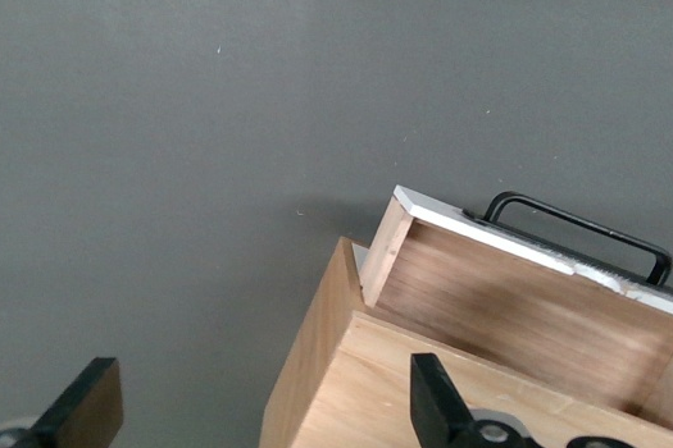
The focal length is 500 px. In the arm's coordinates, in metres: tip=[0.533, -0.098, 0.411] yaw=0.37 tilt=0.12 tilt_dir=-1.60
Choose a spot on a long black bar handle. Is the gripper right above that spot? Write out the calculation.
Long black bar handle: at (660, 272)
Spot straight below the gripper: (307, 180)
Error right in the picture ≈ 0.312 m
Error up in the picture ≈ -0.060 m
Picture right, in the arm's axes = (cos(yaw), sin(yaw)) = (cos(0.37), sin(0.37)) = (0.932, 0.362)
Picture up, in the arm's axes = (-sin(yaw), cos(yaw)) = (-0.362, 0.932)
Move = error right × picture right + error up × picture up = 0.312 × (0.932, 0.362) + (-0.060) × (-0.362, 0.932) = (0.313, 0.057) m
Target = tip + move = (0.533, -0.098) + (0.313, 0.057) = (0.846, -0.041) m
Distance to move = √(0.313² + 0.057²) = 0.318 m
Lined up (within 0.02 m)? 0.318 ≥ 0.02, so no
